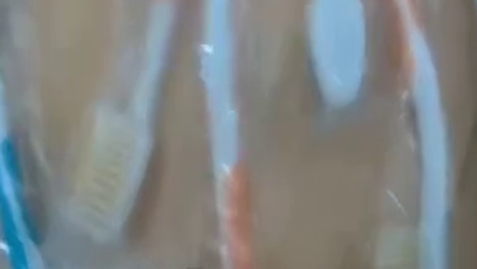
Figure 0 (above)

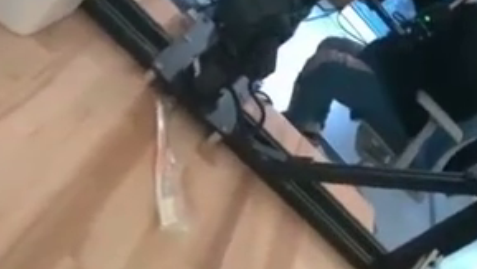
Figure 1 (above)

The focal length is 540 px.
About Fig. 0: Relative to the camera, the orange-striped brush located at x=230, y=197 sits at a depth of 134 mm.
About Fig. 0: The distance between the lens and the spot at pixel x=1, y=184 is 136 mm.
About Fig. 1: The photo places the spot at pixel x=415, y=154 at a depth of 2190 mm.
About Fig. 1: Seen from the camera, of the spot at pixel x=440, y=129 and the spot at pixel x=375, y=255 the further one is the spot at pixel x=440, y=129.
